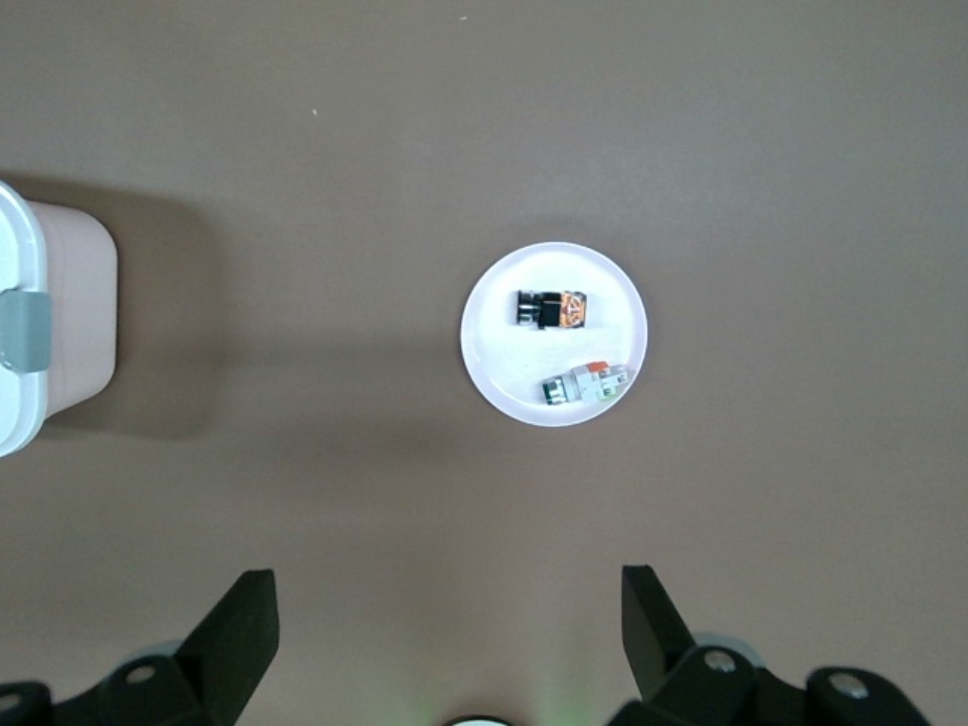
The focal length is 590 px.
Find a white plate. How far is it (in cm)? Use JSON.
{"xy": [508, 356], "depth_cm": 60.1}
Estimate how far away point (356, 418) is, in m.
0.626
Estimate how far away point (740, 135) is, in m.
0.557
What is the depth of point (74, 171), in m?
0.591
